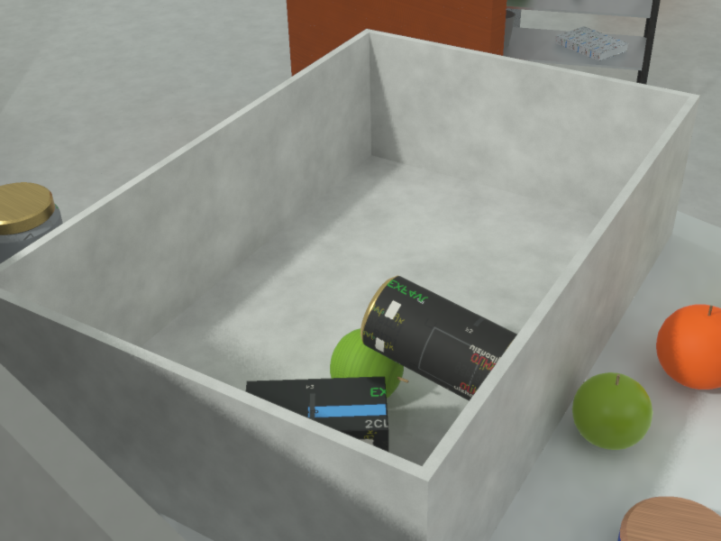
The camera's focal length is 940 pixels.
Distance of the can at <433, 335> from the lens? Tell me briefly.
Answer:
Somewhere near 0.743 m.
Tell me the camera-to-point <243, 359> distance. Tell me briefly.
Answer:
I'd say 0.898 m.
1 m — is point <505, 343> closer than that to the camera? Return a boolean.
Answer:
True
